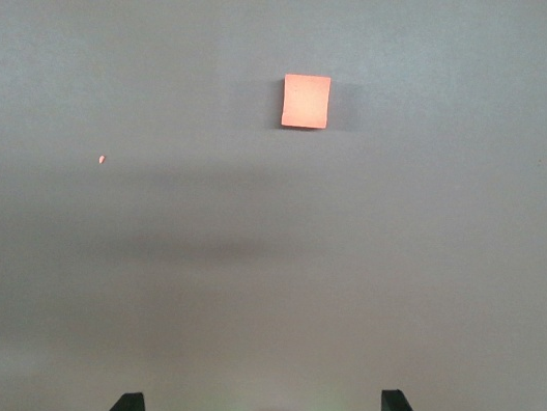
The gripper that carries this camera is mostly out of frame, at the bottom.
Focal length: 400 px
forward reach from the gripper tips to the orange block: 15.2 in
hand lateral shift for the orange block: 1.4 in right
